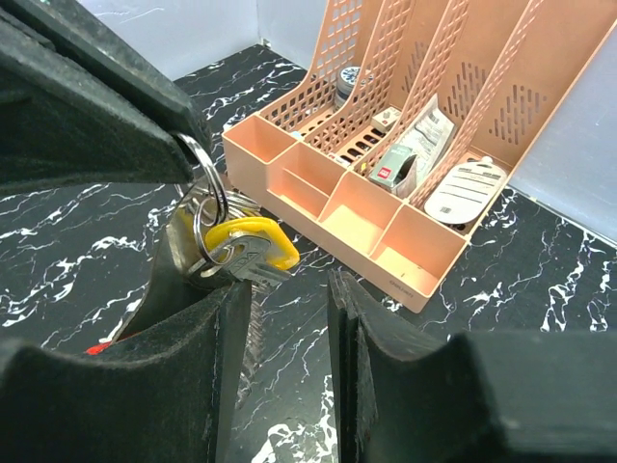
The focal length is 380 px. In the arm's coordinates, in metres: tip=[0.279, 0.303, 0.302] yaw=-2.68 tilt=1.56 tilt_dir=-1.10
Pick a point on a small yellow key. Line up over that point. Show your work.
Small yellow key: at (255, 224)
Going straight down, the gripper lands at: (286, 434)
Gap right in the image ~ -0.010 m
Gap up in the image ~ -0.006 m (measured in the arm's xy plane; from this camera angle, the point appears above the landing spot)
Image right, in the arm's axes = (cos(yaw), sin(yaw)) = (cos(-2.68), sin(-2.68)) = (-0.895, -0.445)
Image up, in the arm's axes = (-sin(yaw), cos(yaw)) = (0.445, -0.895)
Move = gap right * image right + gap up * image up = -0.010 * (-0.895, -0.445) + (-0.006) * (0.445, -0.895) = (0.006, 0.010) m
Goal = tip + move = (0.279, 0.303) + (0.006, 0.010) = (0.285, 0.313) m
Distance to move = sqrt(0.006**2 + 0.010**2) = 0.012 m
Lined up already (within 0.02 m)? 0.012 < 0.02, so yes
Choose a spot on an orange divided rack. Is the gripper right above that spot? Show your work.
Orange divided rack: at (502, 62)
Going straight down, the gripper lands at: (286, 434)
Gap right in the image ~ 0.248 m
Gap up in the image ~ 0.359 m
Image right, in the arm's axes = (cos(yaw), sin(yaw)) = (cos(-2.68), sin(-2.68)) = (-0.895, -0.445)
Image up, in the arm's axes = (-sin(yaw), cos(yaw)) = (0.445, -0.895)
Move = gap right * image right + gap up * image up = 0.248 * (-0.895, -0.445) + 0.359 * (0.445, -0.895) = (-0.062, -0.432) m
Goal = tip + move = (0.279, 0.303) + (-0.062, -0.432) = (0.217, -0.129) m
Distance to move = sqrt((-0.062)**2 + (-0.432)**2) = 0.436 m
Lined up (within 0.02 m)? 0.436 >= 0.02, so no
